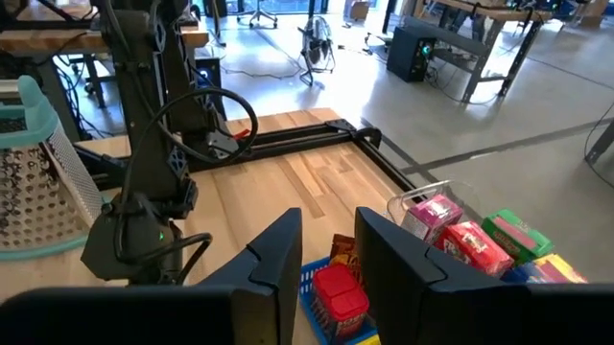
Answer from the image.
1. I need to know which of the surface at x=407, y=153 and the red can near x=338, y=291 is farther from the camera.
the surface at x=407, y=153
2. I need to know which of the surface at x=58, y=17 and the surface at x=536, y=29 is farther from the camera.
the surface at x=536, y=29
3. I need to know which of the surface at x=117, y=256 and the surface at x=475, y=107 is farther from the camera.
the surface at x=475, y=107
